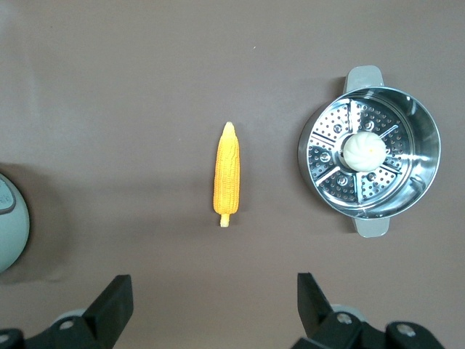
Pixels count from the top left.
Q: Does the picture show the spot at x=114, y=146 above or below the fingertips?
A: above
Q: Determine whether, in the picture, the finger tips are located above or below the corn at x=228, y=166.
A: below
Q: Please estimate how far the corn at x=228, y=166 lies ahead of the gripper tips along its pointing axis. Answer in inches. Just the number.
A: 15.0
